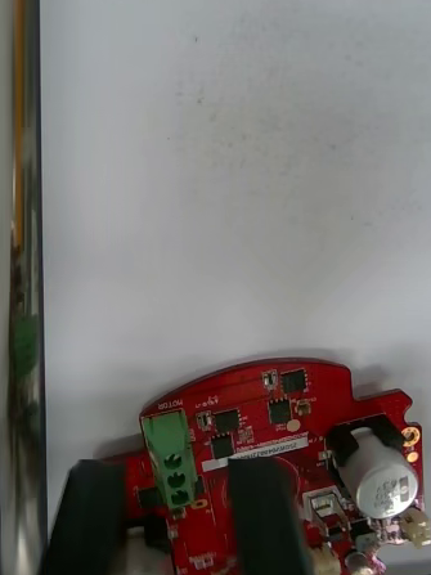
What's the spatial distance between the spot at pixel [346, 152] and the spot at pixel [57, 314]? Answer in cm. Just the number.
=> 7.0
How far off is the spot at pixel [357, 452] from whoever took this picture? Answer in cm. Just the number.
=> 13.0
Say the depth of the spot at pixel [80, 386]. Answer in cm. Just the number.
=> 11.8
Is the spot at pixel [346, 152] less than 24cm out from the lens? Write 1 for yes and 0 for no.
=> 1
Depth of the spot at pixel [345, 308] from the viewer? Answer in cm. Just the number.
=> 12.5
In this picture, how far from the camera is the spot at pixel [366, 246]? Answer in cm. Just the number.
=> 11.8
